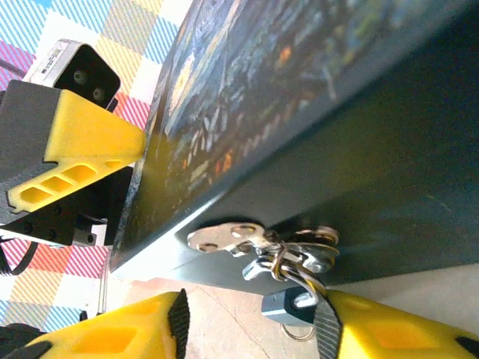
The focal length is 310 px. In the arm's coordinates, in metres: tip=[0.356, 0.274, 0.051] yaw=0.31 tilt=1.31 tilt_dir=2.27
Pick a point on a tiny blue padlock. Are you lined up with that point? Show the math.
Tiny blue padlock: pixel (290, 303)
Spot straight below the gripper: (300, 316)
Gap right in the image ≈ -0.003 m
Gap up in the image ≈ 0.005 m
Image right, in the arm's axes = (cos(yaw), sin(yaw)) = (cos(0.31), sin(0.31)) = (0.952, 0.305)
Image up, in the arm's axes = (-sin(yaw), cos(yaw)) = (-0.305, 0.952)
Move = gap right × image right + gap up × image up = -0.003 × (0.952, 0.305) + 0.005 × (-0.305, 0.952) = (-0.004, 0.004) m
New position = tip + move = (0.356, 0.274) + (-0.004, 0.004) = (0.352, 0.278) m
Distance to move = √((-0.004)² + 0.004²) = 0.006 m
Lined up (within 0.02 m)? 0.006 < 0.02, so yes
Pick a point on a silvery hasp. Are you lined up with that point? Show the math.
Silvery hasp: pixel (233, 235)
Spot straight below the gripper: (300, 316)
Gap right in the image ≈ 0.028 m, after correcting for the viewing angle (in raw pixels, the point is left of the landing spot)
Gap up in the image ≈ 0.005 m
Image right, in the arm's axes = (cos(yaw), sin(yaw)) = (cos(0.31), sin(0.31)) = (0.952, 0.305)
Image up, in the arm's axes = (-sin(yaw), cos(yaw)) = (-0.305, 0.952)
Move = gap right × image right + gap up × image up = 0.028 × (0.952, 0.305) + 0.005 × (-0.305, 0.952) = (0.025, 0.013) m
New position = tip + move = (0.356, 0.274) + (0.025, 0.013) = (0.381, 0.287) m
Distance to move = √(0.025² + 0.013²) = 0.028 m
Lined up (within 0.02 m)? 0.028 ≥ 0.02, so no
